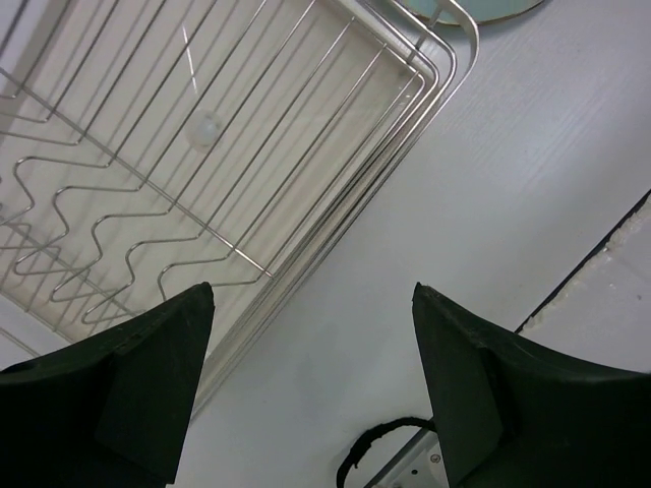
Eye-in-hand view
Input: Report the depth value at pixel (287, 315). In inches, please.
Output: The depth is 15 in.
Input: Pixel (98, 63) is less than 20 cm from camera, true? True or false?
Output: false
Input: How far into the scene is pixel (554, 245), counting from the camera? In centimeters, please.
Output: 35 cm.
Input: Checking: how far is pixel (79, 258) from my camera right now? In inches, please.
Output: Its depth is about 15 in.
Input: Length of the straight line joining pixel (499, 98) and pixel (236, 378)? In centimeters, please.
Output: Just about 36 cm.
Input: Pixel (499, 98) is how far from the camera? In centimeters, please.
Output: Roughly 33 cm from the viewpoint.
